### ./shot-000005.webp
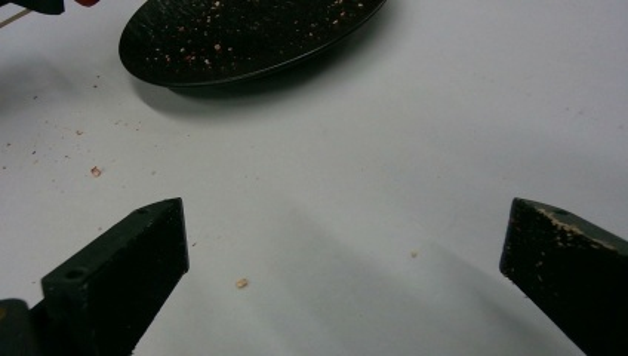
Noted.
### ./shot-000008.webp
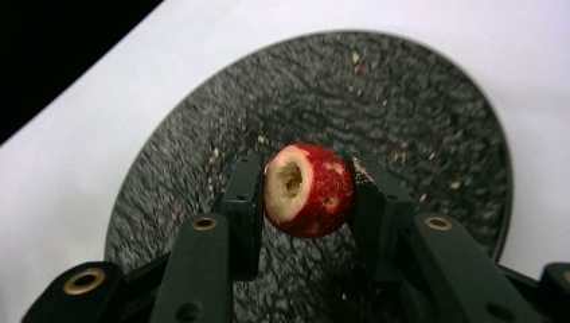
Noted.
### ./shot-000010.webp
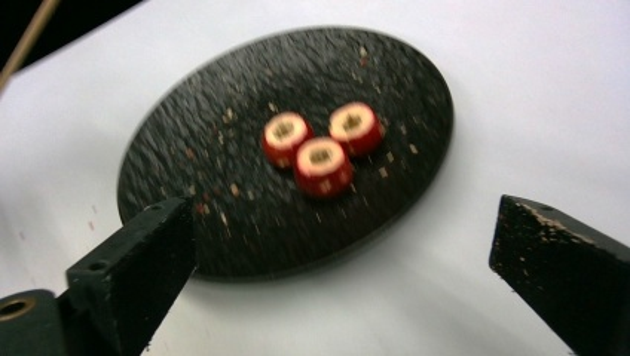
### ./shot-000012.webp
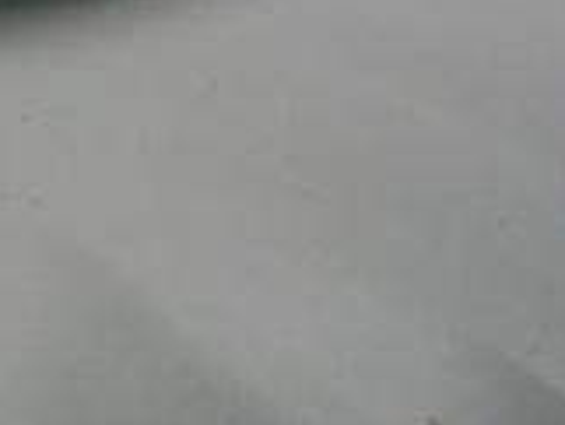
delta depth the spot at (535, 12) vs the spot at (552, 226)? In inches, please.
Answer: 1.1
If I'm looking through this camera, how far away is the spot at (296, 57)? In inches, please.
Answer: 6.3
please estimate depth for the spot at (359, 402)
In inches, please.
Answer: 4.7
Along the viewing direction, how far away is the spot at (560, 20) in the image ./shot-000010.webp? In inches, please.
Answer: 8.9
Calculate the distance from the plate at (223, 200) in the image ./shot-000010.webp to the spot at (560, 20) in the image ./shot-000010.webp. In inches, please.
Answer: 10.3
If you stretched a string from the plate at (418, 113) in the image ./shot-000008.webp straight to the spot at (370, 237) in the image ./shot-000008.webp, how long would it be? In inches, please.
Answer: 3.2
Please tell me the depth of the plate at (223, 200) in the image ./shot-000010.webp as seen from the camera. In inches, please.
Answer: 7.4
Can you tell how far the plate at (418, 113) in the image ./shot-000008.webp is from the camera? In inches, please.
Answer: 5.4
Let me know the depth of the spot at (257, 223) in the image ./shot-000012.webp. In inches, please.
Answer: 5.4
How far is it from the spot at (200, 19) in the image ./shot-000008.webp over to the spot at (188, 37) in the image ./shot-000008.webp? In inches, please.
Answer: 1.4
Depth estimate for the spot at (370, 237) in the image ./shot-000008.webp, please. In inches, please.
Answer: 3.2
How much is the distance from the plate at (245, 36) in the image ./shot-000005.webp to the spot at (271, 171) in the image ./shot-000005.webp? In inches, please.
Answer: 4.8
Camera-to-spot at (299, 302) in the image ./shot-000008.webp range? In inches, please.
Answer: 4.6
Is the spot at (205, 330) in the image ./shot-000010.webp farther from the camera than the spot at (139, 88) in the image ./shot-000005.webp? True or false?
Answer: False
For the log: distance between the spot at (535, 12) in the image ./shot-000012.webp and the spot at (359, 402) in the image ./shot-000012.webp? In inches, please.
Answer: 3.6
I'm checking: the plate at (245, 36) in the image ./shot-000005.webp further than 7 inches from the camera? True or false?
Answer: True
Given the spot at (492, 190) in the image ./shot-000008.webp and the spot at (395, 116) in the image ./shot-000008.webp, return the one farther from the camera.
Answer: spot at (395, 116) in the image ./shot-000008.webp
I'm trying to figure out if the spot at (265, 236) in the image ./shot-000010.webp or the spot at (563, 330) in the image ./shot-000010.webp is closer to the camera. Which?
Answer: spot at (563, 330) in the image ./shot-000010.webp
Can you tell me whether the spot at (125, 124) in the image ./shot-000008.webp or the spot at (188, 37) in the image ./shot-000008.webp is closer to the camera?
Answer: spot at (125, 124) in the image ./shot-000008.webp
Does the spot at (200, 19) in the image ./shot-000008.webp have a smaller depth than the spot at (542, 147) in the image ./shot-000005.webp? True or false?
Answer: False
